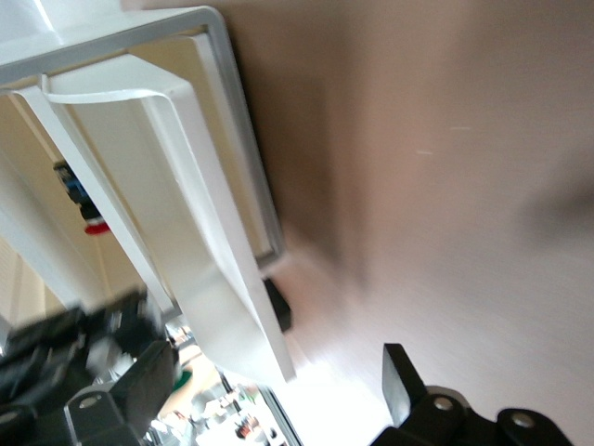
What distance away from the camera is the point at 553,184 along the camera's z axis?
5.13 inches

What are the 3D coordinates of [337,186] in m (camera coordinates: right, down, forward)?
(0.028, -0.030, 0.267)

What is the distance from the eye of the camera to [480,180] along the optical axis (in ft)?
0.51

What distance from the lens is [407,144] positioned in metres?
0.18

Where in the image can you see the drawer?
(200, 232)

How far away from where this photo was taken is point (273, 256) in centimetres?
45.1

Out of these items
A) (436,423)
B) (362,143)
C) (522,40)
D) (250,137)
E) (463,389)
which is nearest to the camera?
(436,423)

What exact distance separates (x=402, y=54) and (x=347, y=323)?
275 millimetres

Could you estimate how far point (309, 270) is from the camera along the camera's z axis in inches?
15.95

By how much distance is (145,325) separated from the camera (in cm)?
29.1

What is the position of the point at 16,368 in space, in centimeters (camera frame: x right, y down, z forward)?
(-19.3, 9.6, 24.3)

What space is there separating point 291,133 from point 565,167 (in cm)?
20.4

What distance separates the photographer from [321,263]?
36.1cm

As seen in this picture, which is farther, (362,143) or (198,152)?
(362,143)

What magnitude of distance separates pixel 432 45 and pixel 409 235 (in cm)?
10.7

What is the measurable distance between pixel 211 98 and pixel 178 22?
72 millimetres

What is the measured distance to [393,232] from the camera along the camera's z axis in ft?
0.76
